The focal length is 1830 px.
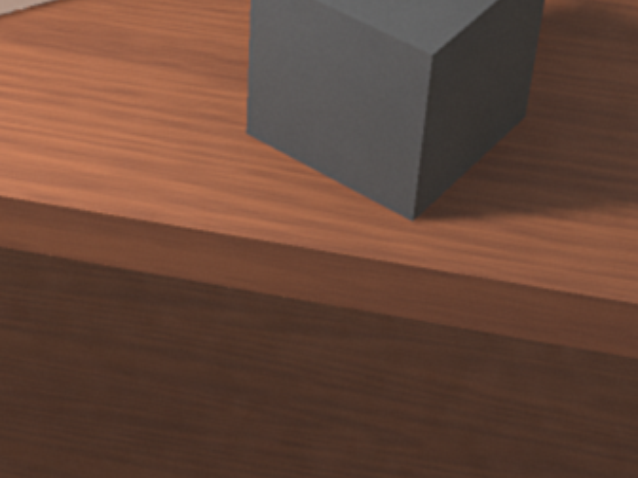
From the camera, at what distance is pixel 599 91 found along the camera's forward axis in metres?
0.426

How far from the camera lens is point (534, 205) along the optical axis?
0.397 m

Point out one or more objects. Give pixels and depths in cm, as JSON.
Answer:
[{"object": "block", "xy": [394, 44], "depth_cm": 36.5}]

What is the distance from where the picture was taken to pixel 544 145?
1.352 ft

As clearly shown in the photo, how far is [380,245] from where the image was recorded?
38.6 centimetres

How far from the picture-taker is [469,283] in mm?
383

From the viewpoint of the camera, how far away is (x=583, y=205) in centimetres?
39.8

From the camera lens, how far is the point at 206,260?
1.288 feet
